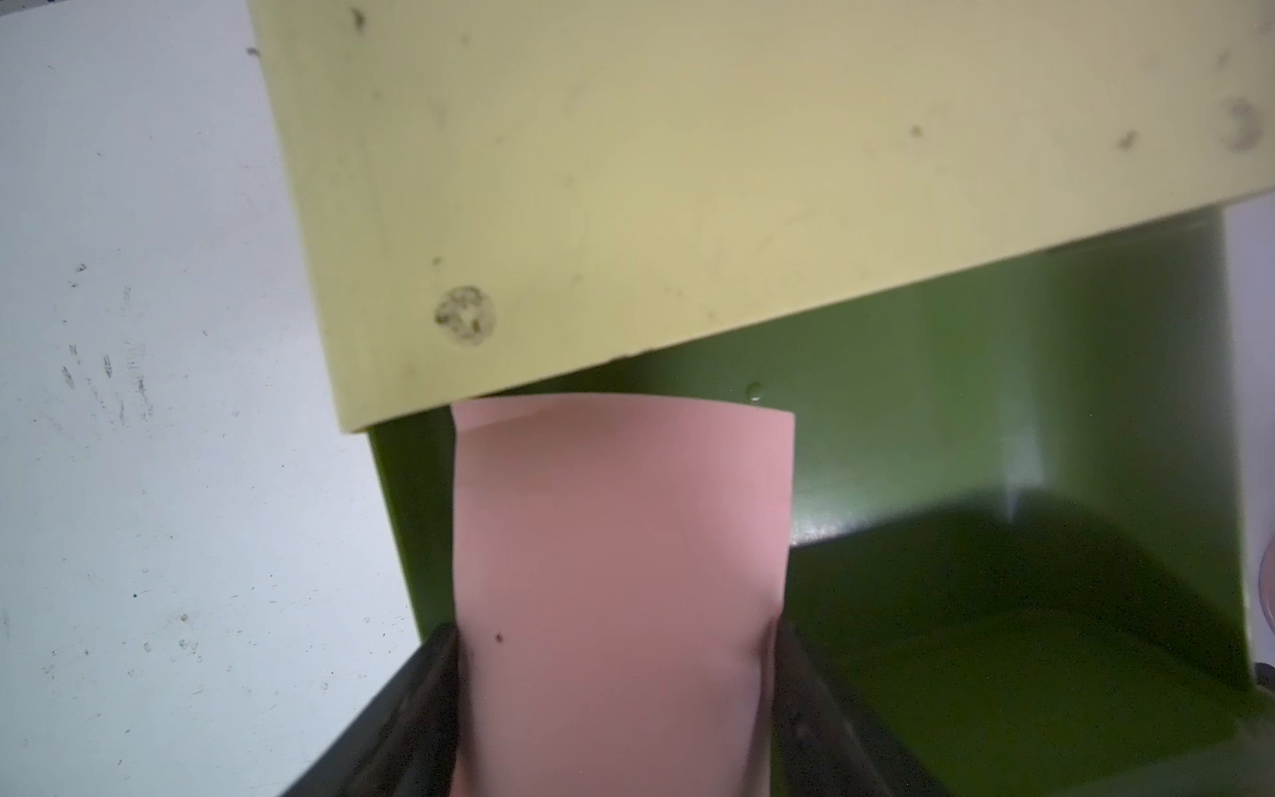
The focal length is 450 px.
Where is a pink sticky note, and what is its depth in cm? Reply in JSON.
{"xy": [626, 499], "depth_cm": 8.2}
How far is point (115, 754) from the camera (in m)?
0.276
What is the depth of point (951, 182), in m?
0.074
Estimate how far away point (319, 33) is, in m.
0.071
